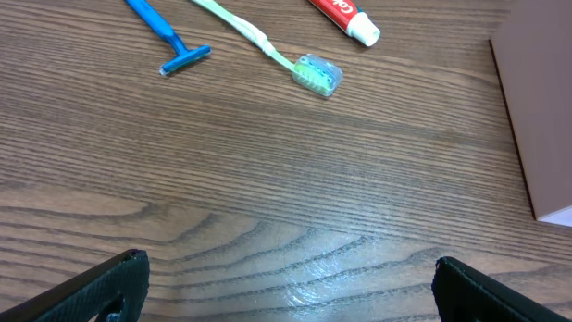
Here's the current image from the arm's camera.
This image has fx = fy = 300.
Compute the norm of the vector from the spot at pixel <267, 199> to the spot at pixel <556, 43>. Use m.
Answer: Around 0.217 meters.
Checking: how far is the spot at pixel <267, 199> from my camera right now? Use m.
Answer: Around 0.193 meters.
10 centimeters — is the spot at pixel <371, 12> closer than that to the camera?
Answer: No.
